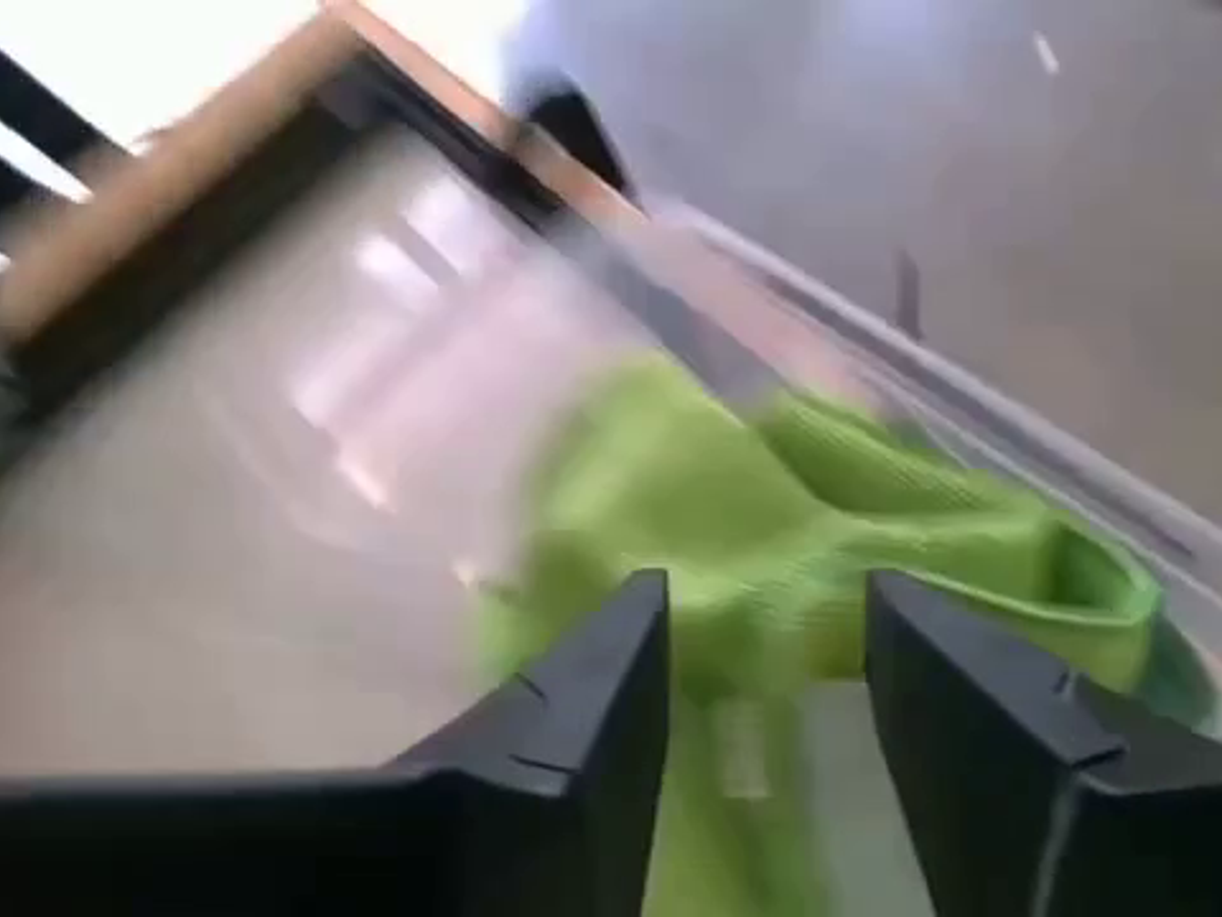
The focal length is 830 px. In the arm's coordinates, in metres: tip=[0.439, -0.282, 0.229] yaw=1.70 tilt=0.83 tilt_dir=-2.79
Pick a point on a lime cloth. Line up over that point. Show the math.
Lime cloth: pixel (770, 500)
Spot straight below the gripper: (823, 693)
Error right in the image ~ -0.010 m
Error up in the image ~ 0.048 m
Image right, in the arm's axes = (cos(yaw), sin(yaw)) = (cos(1.70), sin(1.70)) = (-0.129, 0.992)
Image up, in the arm's axes = (-sin(yaw), cos(yaw)) = (-0.992, -0.129)
Move = error right * image right + error up * image up = -0.010 * (-0.129, 0.992) + 0.048 * (-0.992, -0.129) = (-0.046, -0.016) m
Goal = tip + move = (0.439, -0.282) + (-0.046, -0.016) = (0.393, -0.298) m
Length of the move = sqrt((-0.046)**2 + (-0.016)**2) = 0.049 m
Lined up already (within 0.02 m)? 0.049 >= 0.02, so no
